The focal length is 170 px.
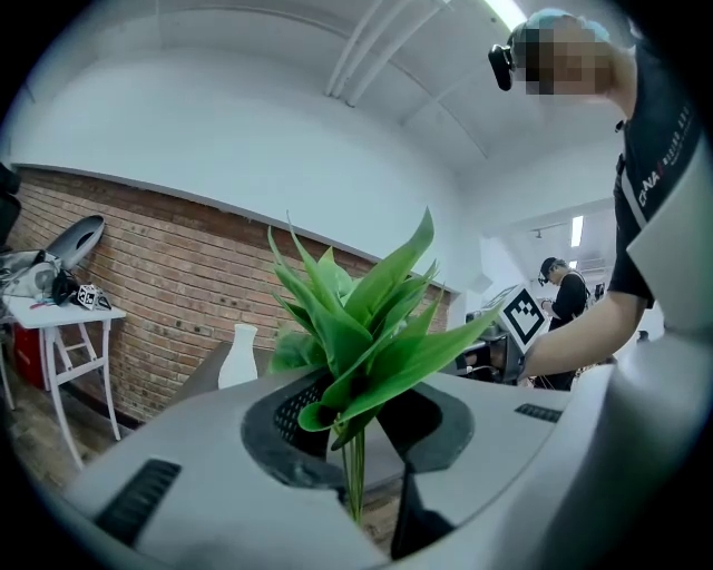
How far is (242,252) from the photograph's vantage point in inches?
32.30

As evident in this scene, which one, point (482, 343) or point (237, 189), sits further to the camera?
point (237, 189)

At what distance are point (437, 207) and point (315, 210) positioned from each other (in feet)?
4.175

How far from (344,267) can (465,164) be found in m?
2.319

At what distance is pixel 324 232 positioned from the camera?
929 mm

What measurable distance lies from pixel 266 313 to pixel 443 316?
1.638 metres

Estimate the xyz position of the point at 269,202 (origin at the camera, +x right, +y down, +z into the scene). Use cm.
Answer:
(-46.6, -42.5, 78.6)

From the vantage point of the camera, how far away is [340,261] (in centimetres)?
111.2

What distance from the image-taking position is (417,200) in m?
1.380

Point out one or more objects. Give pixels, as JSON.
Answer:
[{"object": "leaves", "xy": [357, 322]}, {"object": "thin stems", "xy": [355, 479]}]

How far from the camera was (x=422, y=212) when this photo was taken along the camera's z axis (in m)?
1.400

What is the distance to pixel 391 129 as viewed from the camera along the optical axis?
1369 mm

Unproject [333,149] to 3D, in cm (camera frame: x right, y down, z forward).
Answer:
(-16.4, -94.5, 101.2)

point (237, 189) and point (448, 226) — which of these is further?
point (448, 226)

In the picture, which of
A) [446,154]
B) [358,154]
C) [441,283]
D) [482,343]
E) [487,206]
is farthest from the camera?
[446,154]

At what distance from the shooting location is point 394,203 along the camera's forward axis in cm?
123.7

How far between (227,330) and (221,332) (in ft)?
0.128

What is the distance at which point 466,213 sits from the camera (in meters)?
1.807
